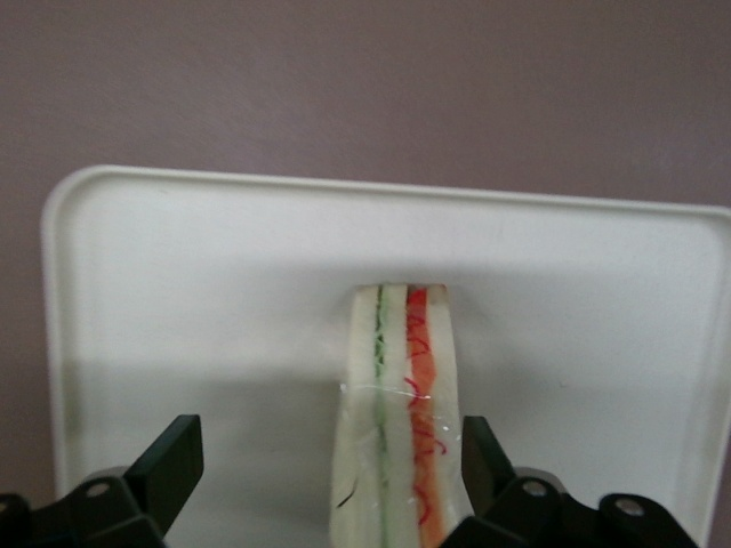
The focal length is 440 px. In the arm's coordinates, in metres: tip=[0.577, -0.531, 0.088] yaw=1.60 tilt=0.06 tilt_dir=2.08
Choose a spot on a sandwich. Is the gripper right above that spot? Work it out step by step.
Sandwich: pixel (400, 400)
Going straight down, the gripper lands at: (336, 391)
Error right in the image ≈ 0.026 m
Error up in the image ≈ 0.001 m
Image right, in the arm's axes = (cos(yaw), sin(yaw)) = (cos(1.60), sin(1.60)) = (-0.029, 1.000)
Image up, in the arm's axes = (-sin(yaw), cos(yaw)) = (-1.000, -0.029)
Move = error right × image right + error up × image up = 0.026 × (-0.029, 1.000) + 0.001 × (-1.000, -0.029) = (-0.002, 0.026) m
New position = tip + move = (0.577, -0.531) + (-0.002, 0.026) = (0.575, -0.505) m
Length of the move = √((-0.002)² + 0.026²) = 0.026 m
Lined up (within 0.02 m)? 0.026 ≥ 0.02, so no
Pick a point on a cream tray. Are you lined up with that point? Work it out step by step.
Cream tray: pixel (173, 287)
Going straight down, the gripper lands at: (336, 391)
Error right in the image ≈ -0.087 m
Error up in the image ≈ 0.040 m
Image right, in the arm's axes = (cos(yaw), sin(yaw)) = (cos(1.60), sin(1.60)) = (-0.029, 1.000)
Image up, in the arm's axes = (-sin(yaw), cos(yaw)) = (-1.000, -0.029)
Move = error right × image right + error up × image up = -0.087 × (-0.029, 1.000) + 0.040 × (-1.000, -0.029) = (-0.037, -0.088) m
New position = tip + move = (0.577, -0.531) + (-0.037, -0.088) = (0.540, -0.619) m
Length of the move = √((-0.037)² + (-0.088)²) = 0.095 m
Lined up (within 0.02 m)? 0.095 ≥ 0.02, so no
